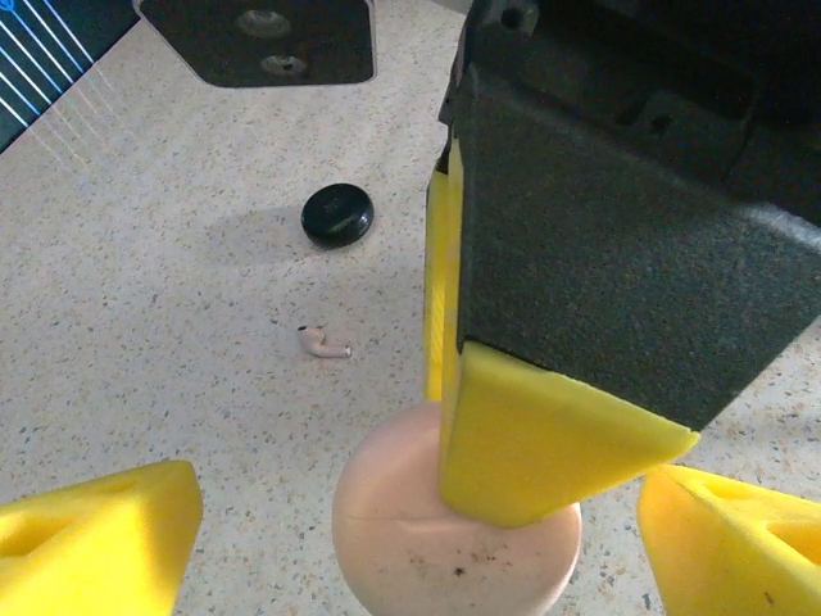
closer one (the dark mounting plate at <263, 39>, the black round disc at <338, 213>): the dark mounting plate
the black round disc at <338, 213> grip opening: 4.8 cm
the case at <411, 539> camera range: 9.1 cm
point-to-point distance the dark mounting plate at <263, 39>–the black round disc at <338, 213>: 22.2 cm
